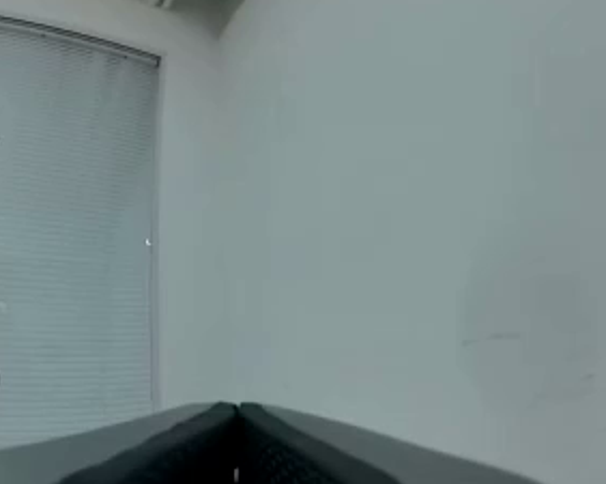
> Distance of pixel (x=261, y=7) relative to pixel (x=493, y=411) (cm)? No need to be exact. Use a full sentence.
The estimated distance from pixel (x=261, y=7) to pixel (x=493, y=411) is 152 cm.
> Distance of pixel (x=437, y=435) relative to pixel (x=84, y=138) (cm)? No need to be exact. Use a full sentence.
The estimated distance from pixel (x=437, y=435) to pixel (x=84, y=138) is 132 cm.
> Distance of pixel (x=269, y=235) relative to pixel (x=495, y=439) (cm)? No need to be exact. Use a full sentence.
The estimated distance from pixel (x=269, y=235) to pixel (x=495, y=439) is 74 cm.
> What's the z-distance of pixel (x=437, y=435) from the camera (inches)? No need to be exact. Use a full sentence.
The camera sees pixel (x=437, y=435) at a depth of 21 in.
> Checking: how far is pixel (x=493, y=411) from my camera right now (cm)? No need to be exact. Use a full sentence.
The depth of pixel (x=493, y=411) is 47 cm.
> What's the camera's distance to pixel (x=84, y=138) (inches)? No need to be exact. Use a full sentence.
In this image, the depth of pixel (x=84, y=138) is roughly 38 in.
